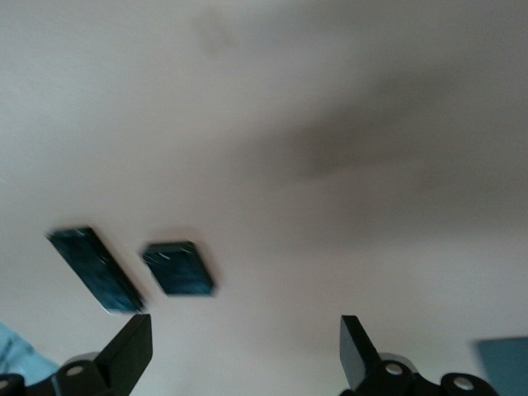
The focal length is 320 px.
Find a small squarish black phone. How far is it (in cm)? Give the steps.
Location: (178, 269)
Opposite edges: (149, 268), (207, 268)
Size in the image = 207 - 149 = 58 px
Actual size: about 7.3 cm
Depth = focal length * actual size / size in the image = 320 * 7.3 / 58 = 40.3 cm
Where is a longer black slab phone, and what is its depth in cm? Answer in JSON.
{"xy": [95, 270], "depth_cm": 42.9}
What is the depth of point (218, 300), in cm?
42.6
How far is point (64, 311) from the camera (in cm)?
54.2
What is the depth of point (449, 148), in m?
0.243
